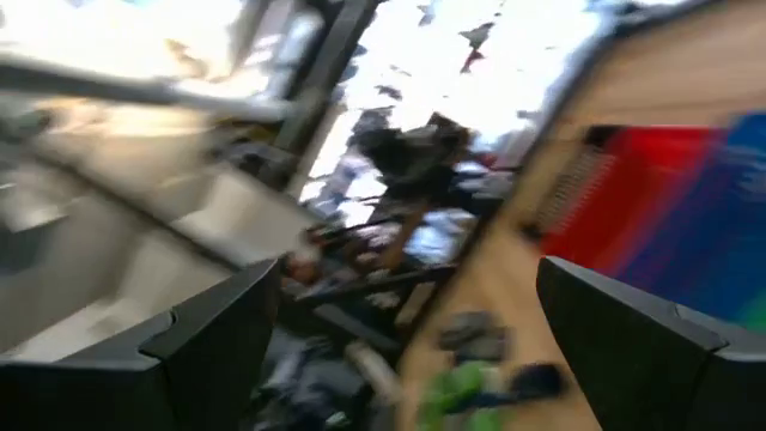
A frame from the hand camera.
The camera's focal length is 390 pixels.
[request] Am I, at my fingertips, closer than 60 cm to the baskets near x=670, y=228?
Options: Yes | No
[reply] Yes
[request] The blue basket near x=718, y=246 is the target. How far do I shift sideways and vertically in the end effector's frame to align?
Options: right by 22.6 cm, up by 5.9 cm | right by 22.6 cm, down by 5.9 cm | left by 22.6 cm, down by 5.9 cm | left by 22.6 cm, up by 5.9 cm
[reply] right by 22.6 cm, down by 5.9 cm
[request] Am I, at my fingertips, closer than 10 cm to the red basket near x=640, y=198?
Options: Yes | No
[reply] No
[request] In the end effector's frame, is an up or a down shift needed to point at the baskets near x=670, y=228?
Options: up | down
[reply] down
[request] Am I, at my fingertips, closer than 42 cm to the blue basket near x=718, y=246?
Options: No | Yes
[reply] Yes
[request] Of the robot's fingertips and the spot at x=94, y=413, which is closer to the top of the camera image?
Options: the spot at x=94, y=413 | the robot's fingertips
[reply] the robot's fingertips
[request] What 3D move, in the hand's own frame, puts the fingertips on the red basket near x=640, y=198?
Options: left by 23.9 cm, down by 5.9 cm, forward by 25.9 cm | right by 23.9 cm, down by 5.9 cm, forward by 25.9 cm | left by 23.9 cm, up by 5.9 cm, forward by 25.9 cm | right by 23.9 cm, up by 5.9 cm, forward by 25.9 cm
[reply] right by 23.9 cm, down by 5.9 cm, forward by 25.9 cm
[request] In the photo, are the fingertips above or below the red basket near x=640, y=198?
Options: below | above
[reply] below
